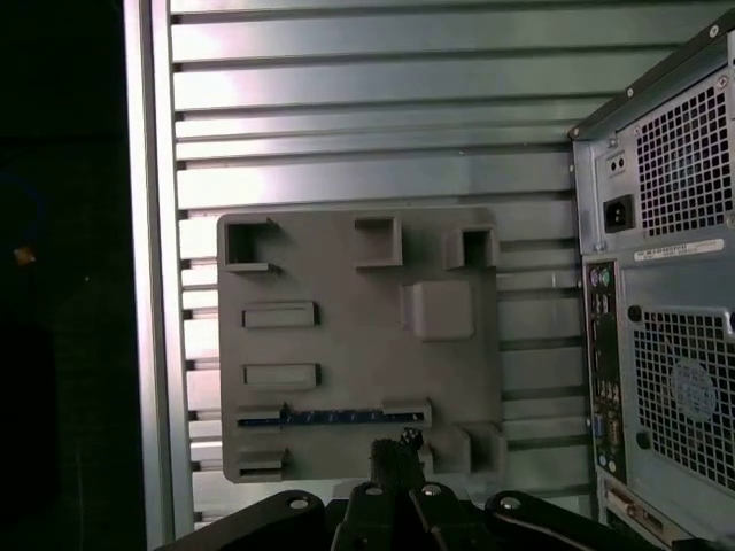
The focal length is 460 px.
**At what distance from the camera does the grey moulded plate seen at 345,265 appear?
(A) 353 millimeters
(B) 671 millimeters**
A

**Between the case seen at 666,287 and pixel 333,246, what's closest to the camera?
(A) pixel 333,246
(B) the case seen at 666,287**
B

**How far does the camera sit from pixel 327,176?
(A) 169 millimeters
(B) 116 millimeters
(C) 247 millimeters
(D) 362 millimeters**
D

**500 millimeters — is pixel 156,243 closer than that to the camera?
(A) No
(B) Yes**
B

